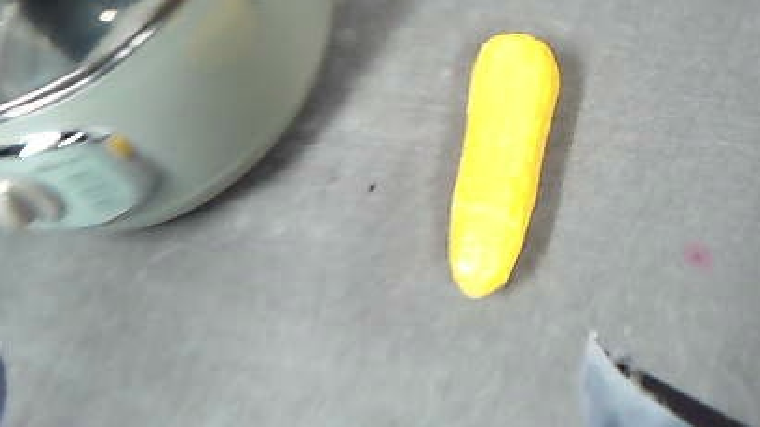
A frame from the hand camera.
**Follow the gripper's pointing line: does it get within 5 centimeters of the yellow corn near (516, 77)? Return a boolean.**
false

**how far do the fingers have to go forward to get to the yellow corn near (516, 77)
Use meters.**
about 0.291 meters

